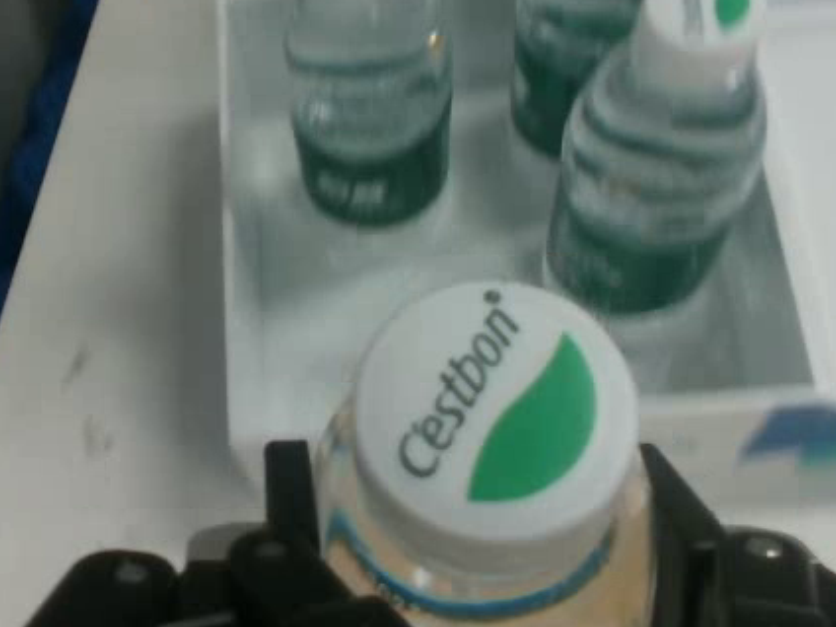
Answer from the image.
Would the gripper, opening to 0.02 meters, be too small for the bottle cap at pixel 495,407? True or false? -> True
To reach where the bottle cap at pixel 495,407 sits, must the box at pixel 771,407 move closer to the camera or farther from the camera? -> Closer
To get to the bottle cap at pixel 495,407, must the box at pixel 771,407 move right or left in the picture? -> Left
